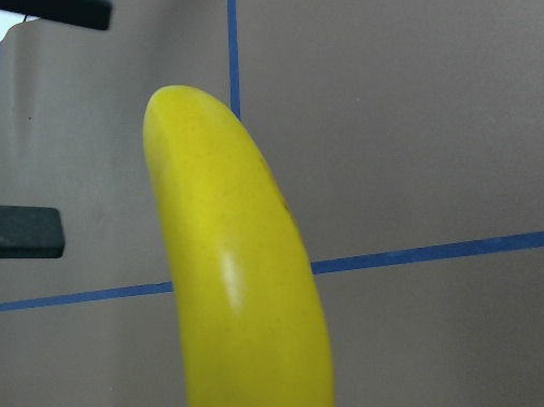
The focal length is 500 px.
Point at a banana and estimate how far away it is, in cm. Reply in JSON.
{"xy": [252, 321], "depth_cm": 10.4}
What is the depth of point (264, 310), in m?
0.105
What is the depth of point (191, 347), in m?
0.114
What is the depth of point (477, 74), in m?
0.369
